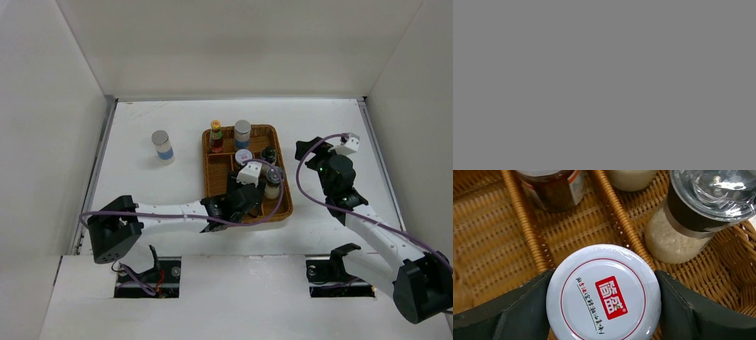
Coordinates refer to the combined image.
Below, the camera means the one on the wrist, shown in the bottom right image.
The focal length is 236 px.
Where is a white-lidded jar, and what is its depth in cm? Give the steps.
Pixel: (603, 303)
Endpoints: (546, 303), (660, 303)
Size in pixels = 660 − 546 = 114 px
Actual size ≈ 5.6 cm
Distance from the camera = focal length × actual size / size in pixels = 236 × 5.6 / 114 = 11.6 cm
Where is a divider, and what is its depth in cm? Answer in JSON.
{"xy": [617, 216], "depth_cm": 22.2}
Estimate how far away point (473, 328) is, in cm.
6.3
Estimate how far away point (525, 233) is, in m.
0.210
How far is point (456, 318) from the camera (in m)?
0.075
